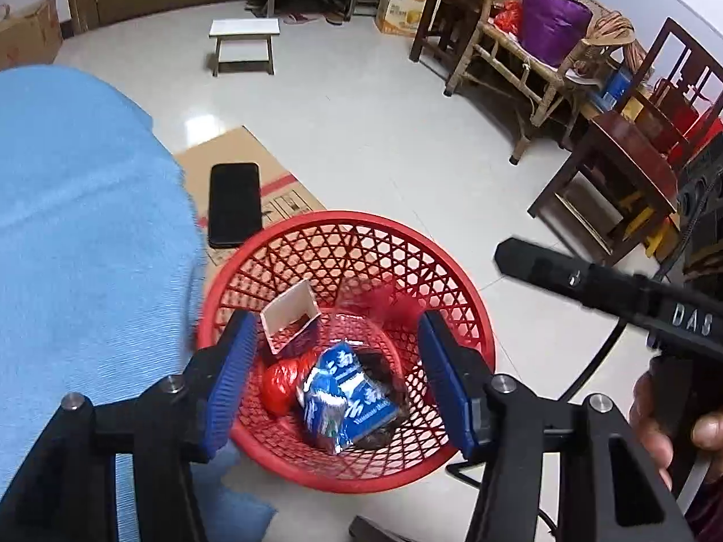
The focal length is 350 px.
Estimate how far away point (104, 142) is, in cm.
27.1
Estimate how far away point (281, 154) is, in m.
1.155
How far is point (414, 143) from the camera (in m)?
1.310
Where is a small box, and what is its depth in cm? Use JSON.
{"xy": [399, 12], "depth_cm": 185.1}
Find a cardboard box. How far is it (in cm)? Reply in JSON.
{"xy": [285, 197], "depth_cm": 49.6}
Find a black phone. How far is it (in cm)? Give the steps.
Pixel: (235, 205)
Opposite edges: (209, 205), (260, 205)
Size in pixels = 260 − 209 = 51 px
Actual size ≈ 7.0 cm
Distance = focal length × actual size / size in pixels = 350 × 7.0 / 51 = 48.0 cm
